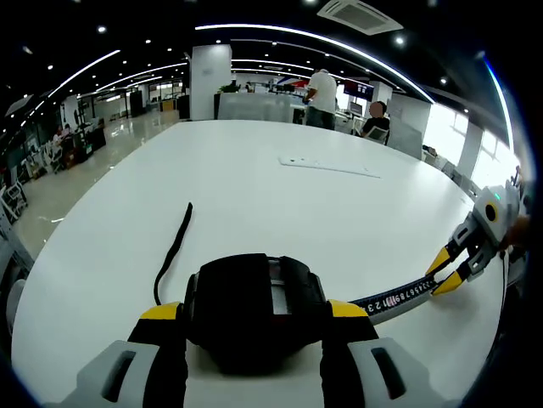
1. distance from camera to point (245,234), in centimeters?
The camera is 21.6 centimeters from point (245,234).
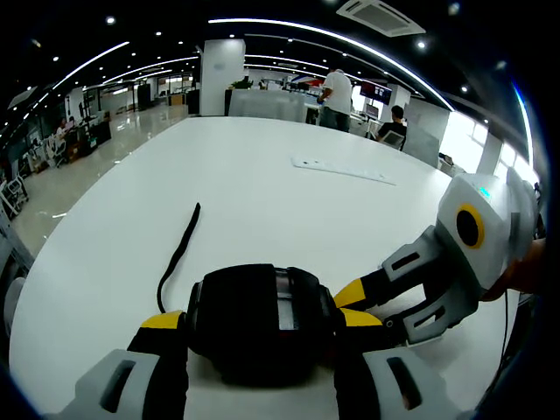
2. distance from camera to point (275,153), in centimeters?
The camera is 43.8 centimeters from point (275,153).
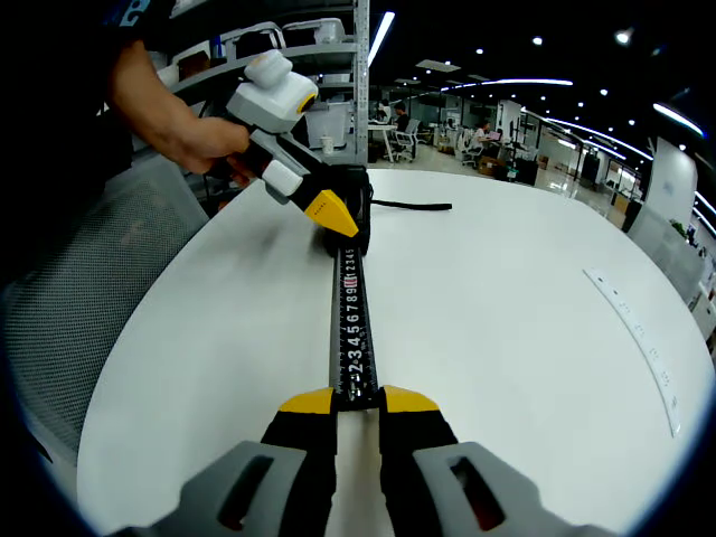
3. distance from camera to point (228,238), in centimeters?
The camera is 28.6 centimeters from point (228,238).
